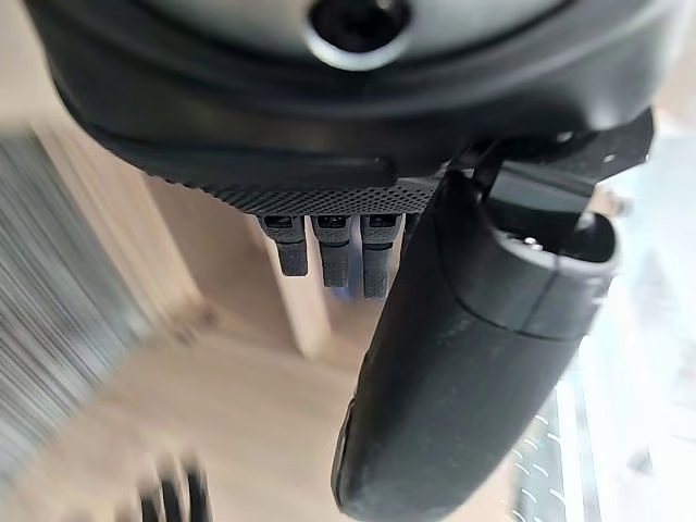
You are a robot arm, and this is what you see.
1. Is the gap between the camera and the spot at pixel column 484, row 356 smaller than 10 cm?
yes
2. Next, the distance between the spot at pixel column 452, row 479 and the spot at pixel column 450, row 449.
1.1 cm
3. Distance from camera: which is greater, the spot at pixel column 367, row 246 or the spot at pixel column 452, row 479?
the spot at pixel column 367, row 246
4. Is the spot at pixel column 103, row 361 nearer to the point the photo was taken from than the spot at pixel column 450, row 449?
no
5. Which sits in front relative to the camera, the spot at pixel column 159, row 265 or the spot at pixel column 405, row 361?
the spot at pixel column 405, row 361
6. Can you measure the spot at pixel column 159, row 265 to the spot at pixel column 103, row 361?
21.7 cm
